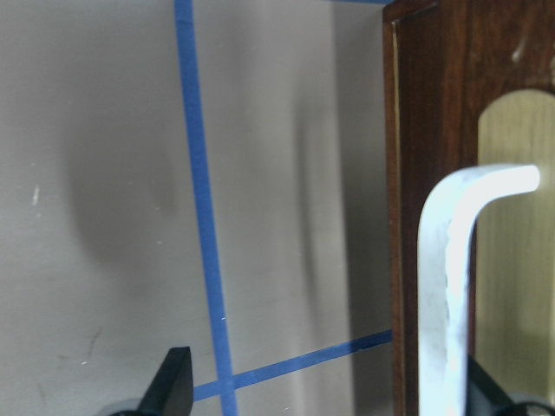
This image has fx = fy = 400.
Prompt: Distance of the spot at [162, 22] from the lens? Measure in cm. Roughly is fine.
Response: About 21cm.

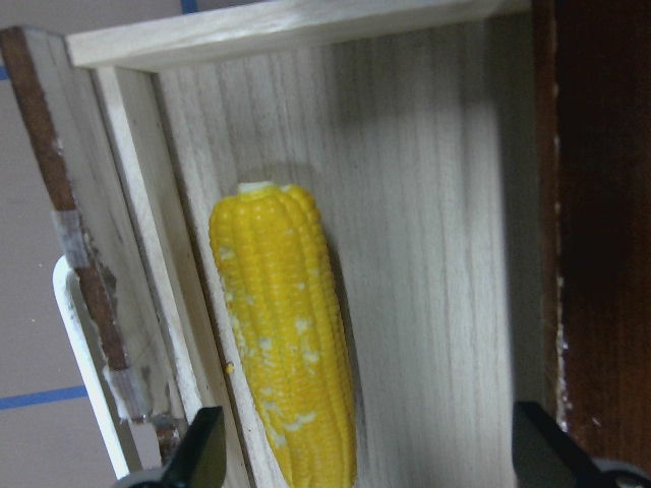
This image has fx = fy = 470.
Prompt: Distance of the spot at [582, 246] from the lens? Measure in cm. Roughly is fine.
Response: About 14cm.

